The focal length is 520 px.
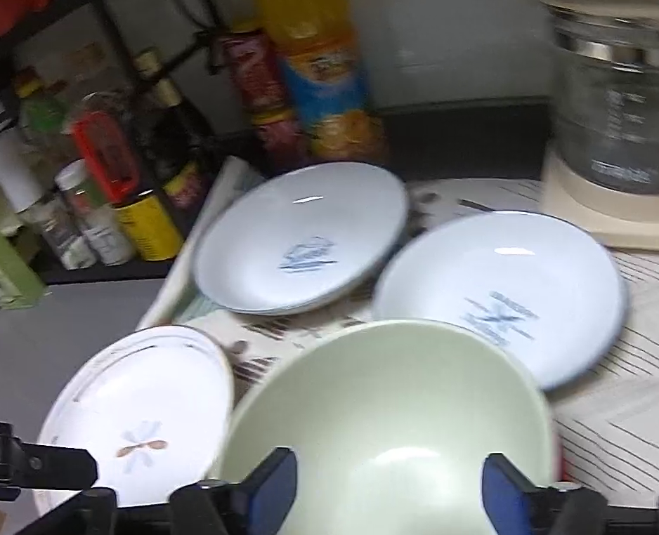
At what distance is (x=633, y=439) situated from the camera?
0.848 feet

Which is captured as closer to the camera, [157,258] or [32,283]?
[157,258]

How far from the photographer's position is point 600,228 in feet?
1.189

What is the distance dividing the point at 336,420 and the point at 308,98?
0.329 meters

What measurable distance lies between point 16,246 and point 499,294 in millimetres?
662

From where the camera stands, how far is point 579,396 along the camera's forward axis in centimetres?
29.3

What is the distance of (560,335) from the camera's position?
32.6 cm

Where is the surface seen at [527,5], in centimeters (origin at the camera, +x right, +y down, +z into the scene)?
(18.2, -26.1, 43.7)

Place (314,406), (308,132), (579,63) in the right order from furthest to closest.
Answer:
(308,132), (579,63), (314,406)

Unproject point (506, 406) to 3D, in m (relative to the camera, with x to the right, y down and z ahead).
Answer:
(0.078, 0.060, 0.215)

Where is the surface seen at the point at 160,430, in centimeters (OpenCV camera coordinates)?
(-13.5, 12.3, 38.1)

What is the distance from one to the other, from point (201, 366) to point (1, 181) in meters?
0.402

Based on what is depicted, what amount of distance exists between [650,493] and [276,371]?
218mm

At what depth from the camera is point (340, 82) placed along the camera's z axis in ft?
1.549

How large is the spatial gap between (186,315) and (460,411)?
31.3cm

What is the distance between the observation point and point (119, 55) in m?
0.405

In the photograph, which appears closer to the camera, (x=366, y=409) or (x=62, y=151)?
(x=366, y=409)

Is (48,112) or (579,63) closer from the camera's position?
(579,63)

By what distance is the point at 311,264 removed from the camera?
18.53 inches

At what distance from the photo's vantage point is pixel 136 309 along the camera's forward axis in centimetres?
53.1

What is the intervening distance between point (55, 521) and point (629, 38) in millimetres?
365

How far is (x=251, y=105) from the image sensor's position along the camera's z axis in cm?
54.3

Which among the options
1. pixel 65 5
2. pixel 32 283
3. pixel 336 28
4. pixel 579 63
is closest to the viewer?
pixel 579 63
